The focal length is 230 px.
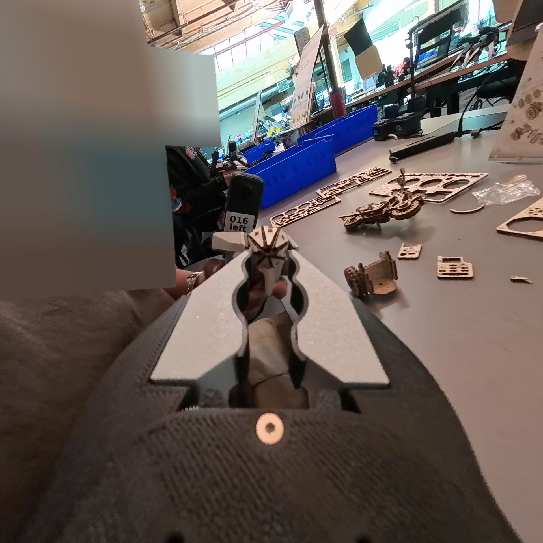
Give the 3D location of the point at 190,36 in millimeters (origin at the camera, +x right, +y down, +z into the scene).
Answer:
(-1650, -4801, 4656)

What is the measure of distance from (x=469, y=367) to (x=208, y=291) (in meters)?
0.19

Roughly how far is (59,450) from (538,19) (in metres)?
0.72

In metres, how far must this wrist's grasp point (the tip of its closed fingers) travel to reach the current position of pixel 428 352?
0.15

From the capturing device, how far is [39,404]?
0.13 m

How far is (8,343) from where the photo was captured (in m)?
0.14

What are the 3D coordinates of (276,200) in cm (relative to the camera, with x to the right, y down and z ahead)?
(1.5, -22.3, 71.1)

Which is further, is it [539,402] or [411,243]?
[411,243]

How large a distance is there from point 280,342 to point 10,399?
0.668ft

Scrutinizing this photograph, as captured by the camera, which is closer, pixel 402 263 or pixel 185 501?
pixel 185 501

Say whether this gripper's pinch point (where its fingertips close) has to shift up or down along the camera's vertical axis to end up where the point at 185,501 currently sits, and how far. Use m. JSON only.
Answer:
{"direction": "down", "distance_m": 0.055}

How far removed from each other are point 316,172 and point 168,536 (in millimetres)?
774

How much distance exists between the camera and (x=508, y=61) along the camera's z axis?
1.48 metres

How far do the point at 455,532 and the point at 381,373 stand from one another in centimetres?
3.1

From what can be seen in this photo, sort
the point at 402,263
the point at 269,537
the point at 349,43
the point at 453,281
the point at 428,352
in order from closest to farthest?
1. the point at 269,537
2. the point at 428,352
3. the point at 453,281
4. the point at 402,263
5. the point at 349,43

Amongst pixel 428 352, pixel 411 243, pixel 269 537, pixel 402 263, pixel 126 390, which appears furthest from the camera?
pixel 411 243

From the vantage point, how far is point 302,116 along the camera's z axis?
126.7 cm

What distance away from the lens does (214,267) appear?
24.8 cm

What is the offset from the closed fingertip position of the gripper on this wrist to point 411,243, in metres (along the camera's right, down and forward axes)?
(0.187, -0.023, 0.151)

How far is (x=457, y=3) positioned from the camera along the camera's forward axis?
1.55 metres

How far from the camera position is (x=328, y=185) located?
64.6 centimetres

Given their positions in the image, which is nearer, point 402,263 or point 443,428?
point 443,428

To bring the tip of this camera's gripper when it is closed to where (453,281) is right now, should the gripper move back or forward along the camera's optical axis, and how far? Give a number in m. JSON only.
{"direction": "forward", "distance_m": 0.077}

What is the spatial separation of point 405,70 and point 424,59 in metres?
0.46

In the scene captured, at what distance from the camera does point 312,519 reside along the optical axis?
0.127 ft

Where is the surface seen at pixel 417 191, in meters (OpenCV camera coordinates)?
(0.260, -0.143, 0.407)

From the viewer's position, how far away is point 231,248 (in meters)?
0.18
